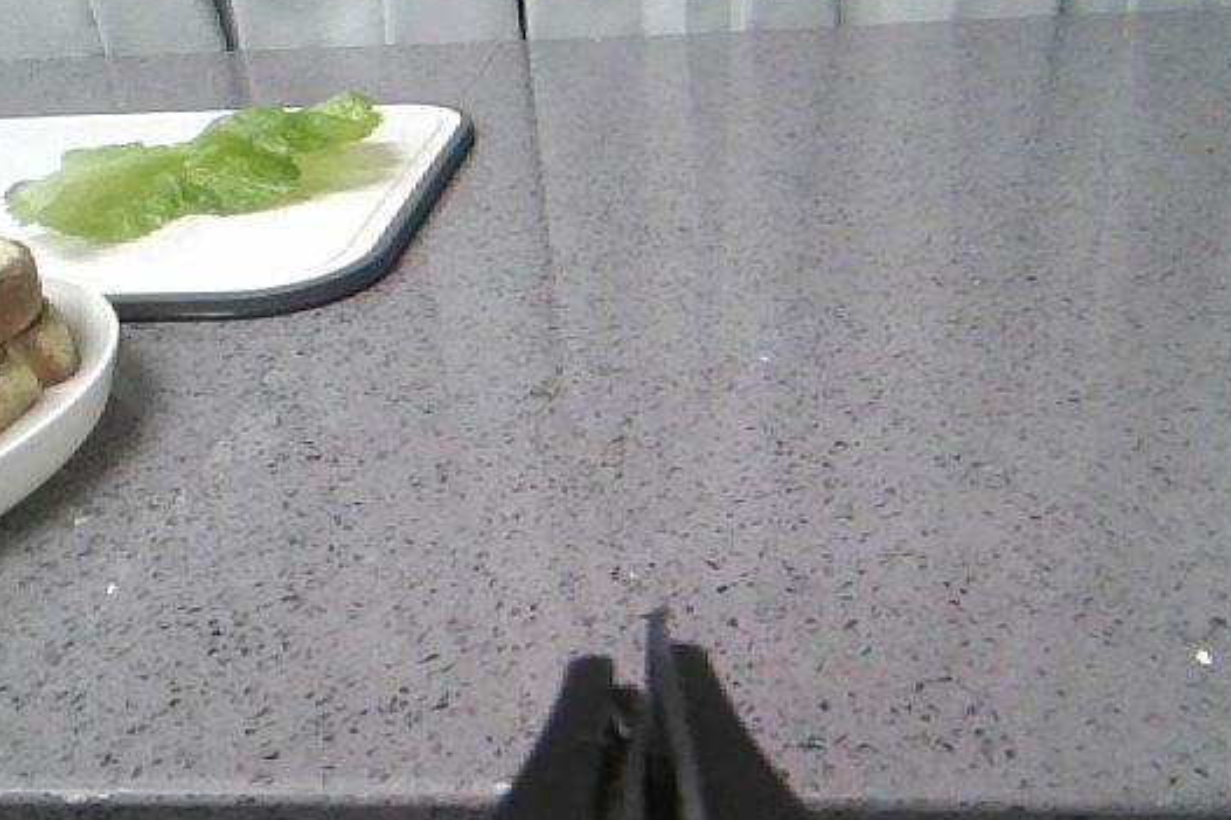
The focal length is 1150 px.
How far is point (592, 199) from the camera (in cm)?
46.8
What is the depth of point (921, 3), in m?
0.730
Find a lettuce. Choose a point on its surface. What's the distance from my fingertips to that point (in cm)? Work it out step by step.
Where the fingertips would meet: at (648, 742), depth ≈ 11.7 cm
Lettuce: at (115, 195), depth ≈ 43.6 cm
Forward = object depth - fingertip depth = 43.6 - 11.7 = 31.9 cm
Right of the fingertips ≈ -19.2 cm
Down from the fingertips ≈ -11.9 cm
Distance = sqrt(forward^2 + right^2 + down^2) = sqrt(31.9^2 + (-19.2)^2 + (-11.9)^2) = 39.1 cm
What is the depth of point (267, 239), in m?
0.427
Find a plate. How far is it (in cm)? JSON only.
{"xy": [26, 454], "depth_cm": 27.6}
